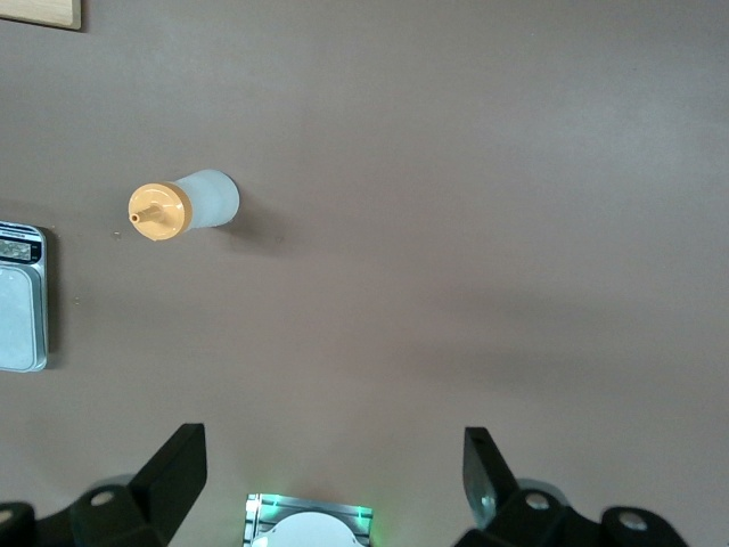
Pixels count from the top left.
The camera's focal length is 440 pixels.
**Question:** i need the depth for the spot at pixel [418, 347]
Use a full sentence.
**Answer:** The spot at pixel [418, 347] has a depth from the camera of 61.7cm.

**Question:** By how much does the camera's distance to the spot at pixel [445, 394] exceed its distance to the spot at pixel [607, 144]? Use a full sentence.
**Answer:** Relative to the spot at pixel [607, 144], the spot at pixel [445, 394] is further back by 8.8cm.

**Question:** Give me the depth of the spot at pixel [672, 117]. Use a full sentence.
**Answer:** The distance between the camera and the spot at pixel [672, 117] comes out to 54.0cm.

**Question:** How far from the camera would you say the spot at pixel [508, 480] is? Use a full sentence.
**Answer:** The distance between the camera and the spot at pixel [508, 480] comes out to 11.5cm.

